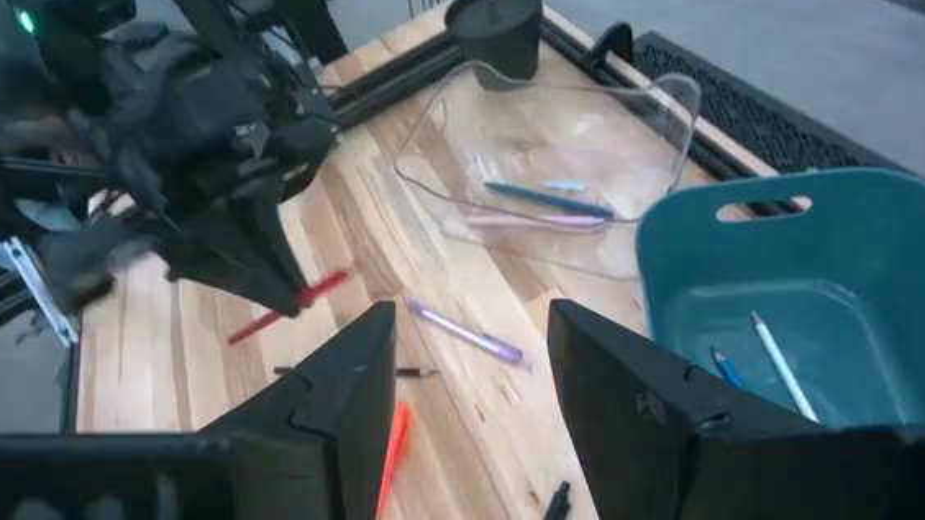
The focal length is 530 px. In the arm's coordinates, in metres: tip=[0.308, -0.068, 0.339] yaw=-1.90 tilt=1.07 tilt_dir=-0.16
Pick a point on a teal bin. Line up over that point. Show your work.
Teal bin: at (814, 291)
Spot straight below the gripper: below the image
Gap right in the image ≈ 0.214 m
Gap up in the image ≈ 0.175 m
Image right, in the arm's axes = (cos(yaw), sin(yaw)) = (cos(-1.90), sin(-1.90)) = (-0.323, -0.946)
Image up, in the arm's axes = (-sin(yaw), cos(yaw)) = (0.946, -0.323)
Move = gap right × image right + gap up × image up = 0.214 × (-0.323, -0.946) + 0.175 × (0.946, -0.323) = (0.096, -0.259) m
Target = tip + move = (0.308, -0.068) + (0.096, -0.259) = (0.404, -0.327) m
Length of the move = √(0.096² + (-0.259)²) = 0.276 m
Lined up before the move (within 0.02 m)? 0.276 ≥ 0.02, so no
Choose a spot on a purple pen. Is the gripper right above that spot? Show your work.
Purple pen: at (479, 340)
Spot straight below the gripper: below the image
Gap right in the image ≈ -0.061 m
Gap up in the image ≈ 0.177 m
Image right, in the arm's axes = (cos(yaw), sin(yaw)) = (cos(-1.90), sin(-1.90)) = (-0.323, -0.946)
Image up, in the arm's axes = (-sin(yaw), cos(yaw)) = (0.946, -0.323)
Move = gap right × image right + gap up × image up = -0.061 × (-0.323, -0.946) + 0.177 × (0.946, -0.323) = (0.187, 0.001) m
Target = tip + move = (0.308, -0.068) + (0.187, 0.001) = (0.495, -0.067) m
Length of the move = √(0.187² + 0.001²) = 0.187 m
Lined up (within 0.02 m)? 0.187 ≥ 0.02, so no
